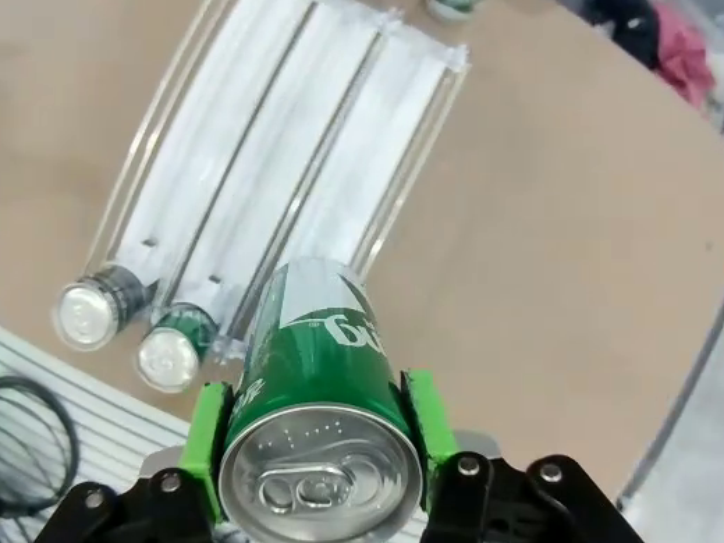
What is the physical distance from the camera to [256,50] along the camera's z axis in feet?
1.486

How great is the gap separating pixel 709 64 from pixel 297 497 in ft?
6.268

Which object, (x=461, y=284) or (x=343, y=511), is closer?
(x=343, y=511)

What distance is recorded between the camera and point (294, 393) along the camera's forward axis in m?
0.123

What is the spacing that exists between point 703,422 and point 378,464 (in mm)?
1891

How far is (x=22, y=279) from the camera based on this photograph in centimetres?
46.9

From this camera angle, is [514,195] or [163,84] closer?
[163,84]

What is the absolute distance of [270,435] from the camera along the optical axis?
0.382 ft

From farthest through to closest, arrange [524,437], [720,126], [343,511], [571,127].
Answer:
[720,126]
[524,437]
[571,127]
[343,511]

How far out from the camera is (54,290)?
47.5cm

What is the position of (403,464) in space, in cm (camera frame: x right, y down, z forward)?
(1.0, 4.8, 11.9)

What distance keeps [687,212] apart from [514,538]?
597 millimetres

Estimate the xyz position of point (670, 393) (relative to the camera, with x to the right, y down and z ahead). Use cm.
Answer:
(42.0, 16.4, 58.7)

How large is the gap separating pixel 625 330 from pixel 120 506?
1.962 feet

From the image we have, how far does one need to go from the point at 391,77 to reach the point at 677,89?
1.180 meters

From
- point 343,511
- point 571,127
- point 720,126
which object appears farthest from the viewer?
point 720,126

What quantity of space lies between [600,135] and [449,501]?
1.730ft

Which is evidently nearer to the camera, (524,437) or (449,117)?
(449,117)

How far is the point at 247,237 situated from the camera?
483 millimetres

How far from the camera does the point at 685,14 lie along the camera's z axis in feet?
4.342

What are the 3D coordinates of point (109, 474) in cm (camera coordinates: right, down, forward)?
(-38.6, 31.2, 66.8)

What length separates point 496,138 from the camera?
19.75 inches

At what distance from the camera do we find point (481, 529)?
0.286 feet
